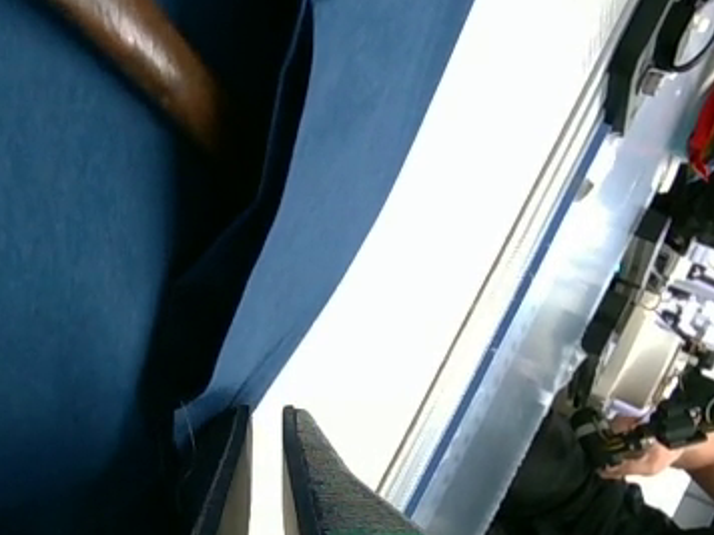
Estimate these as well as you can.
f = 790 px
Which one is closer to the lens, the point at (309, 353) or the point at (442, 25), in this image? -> The point at (442, 25)
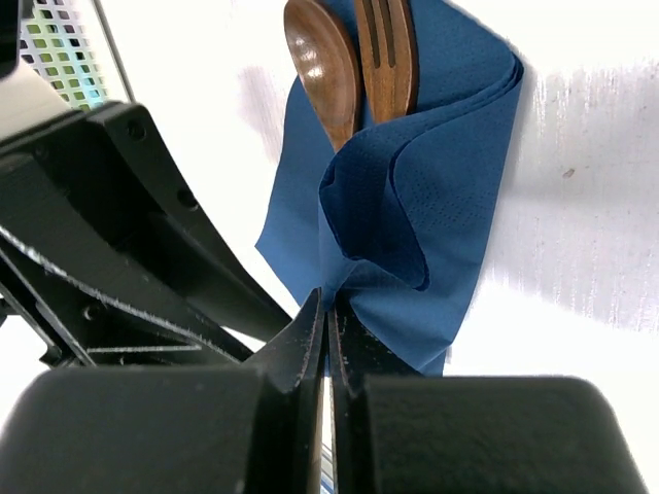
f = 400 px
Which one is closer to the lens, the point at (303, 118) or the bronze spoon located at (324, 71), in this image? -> The bronze spoon located at (324, 71)
